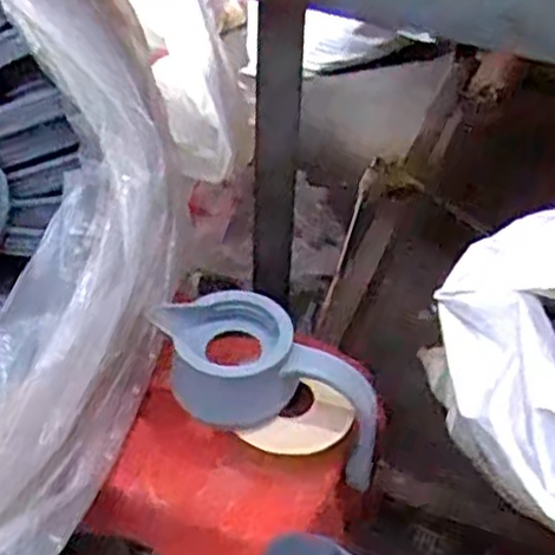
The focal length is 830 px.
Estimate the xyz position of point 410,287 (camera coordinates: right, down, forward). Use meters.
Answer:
(0.204, 0.016, 1.271)

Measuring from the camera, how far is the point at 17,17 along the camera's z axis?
64.9 cm

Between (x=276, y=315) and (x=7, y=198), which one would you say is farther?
(x=7, y=198)

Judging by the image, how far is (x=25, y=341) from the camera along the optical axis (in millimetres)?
560

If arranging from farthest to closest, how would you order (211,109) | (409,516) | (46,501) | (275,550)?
(211,109), (409,516), (46,501), (275,550)

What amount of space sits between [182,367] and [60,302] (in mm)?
94

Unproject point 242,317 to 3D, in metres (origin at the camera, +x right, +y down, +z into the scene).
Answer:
(-0.026, 0.030, 0.618)

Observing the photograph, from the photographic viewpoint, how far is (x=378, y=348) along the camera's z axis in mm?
1288

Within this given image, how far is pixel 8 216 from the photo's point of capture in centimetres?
70.8

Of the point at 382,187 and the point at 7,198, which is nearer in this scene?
the point at 7,198

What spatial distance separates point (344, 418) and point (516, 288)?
191 millimetres

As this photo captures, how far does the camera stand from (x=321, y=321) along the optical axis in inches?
50.97

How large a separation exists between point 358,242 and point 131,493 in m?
0.76

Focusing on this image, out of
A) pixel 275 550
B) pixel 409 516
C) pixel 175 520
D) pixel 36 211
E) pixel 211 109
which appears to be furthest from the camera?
pixel 211 109

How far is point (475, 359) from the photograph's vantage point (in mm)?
692

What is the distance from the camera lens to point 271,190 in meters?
0.72

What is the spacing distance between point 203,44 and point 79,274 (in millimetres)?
790

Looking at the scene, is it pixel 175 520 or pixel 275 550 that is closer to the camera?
pixel 275 550

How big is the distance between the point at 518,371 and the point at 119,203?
325 millimetres

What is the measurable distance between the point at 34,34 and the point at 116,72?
0.240ft

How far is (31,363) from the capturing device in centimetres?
55.0

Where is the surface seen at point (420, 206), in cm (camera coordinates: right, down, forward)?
(22.1, -11.0, 128.3)

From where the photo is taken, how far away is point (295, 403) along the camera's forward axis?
614 mm
